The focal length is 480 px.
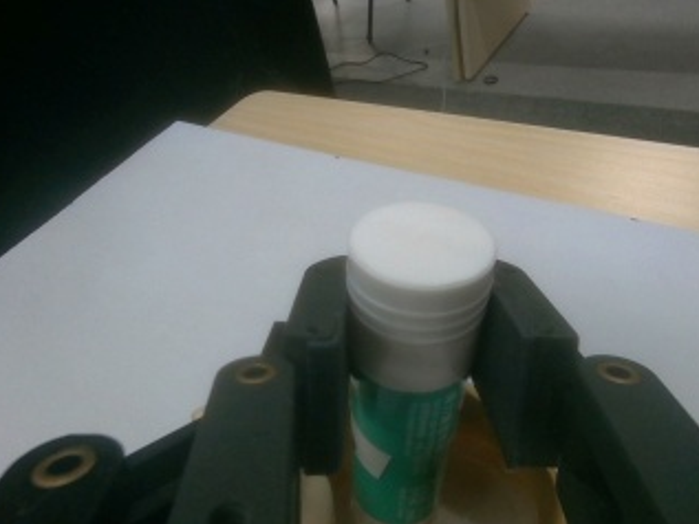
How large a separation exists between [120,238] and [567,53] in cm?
172.7

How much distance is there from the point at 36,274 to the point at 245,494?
36.5cm

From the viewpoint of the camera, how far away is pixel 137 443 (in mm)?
231

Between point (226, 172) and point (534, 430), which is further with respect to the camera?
point (226, 172)

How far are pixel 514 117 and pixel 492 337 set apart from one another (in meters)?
1.522

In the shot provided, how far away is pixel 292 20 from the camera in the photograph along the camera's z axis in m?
1.173

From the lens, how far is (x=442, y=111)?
156.6 cm

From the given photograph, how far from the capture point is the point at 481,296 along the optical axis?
83mm

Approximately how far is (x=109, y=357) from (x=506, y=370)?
256 millimetres

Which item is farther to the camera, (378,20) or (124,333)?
(378,20)

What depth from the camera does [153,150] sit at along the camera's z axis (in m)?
0.430

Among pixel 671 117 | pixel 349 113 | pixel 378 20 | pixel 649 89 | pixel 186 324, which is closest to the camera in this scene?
pixel 186 324

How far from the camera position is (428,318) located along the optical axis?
0.264 ft

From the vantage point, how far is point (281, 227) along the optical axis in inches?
12.42

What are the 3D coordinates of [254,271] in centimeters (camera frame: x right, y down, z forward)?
(-5.7, 0.6, 29.4)

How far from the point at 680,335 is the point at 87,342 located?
1.015 feet

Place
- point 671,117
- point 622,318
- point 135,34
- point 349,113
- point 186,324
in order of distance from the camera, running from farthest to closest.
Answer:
point 671,117
point 135,34
point 349,113
point 186,324
point 622,318

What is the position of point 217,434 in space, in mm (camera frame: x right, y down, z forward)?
(-16, 21, 58)

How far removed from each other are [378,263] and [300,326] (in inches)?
0.67

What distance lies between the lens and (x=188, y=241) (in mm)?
330

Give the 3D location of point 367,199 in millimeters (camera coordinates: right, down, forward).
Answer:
(12, -41, 314)

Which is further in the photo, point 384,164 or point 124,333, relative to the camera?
point 384,164

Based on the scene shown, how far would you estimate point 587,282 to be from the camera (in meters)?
0.228
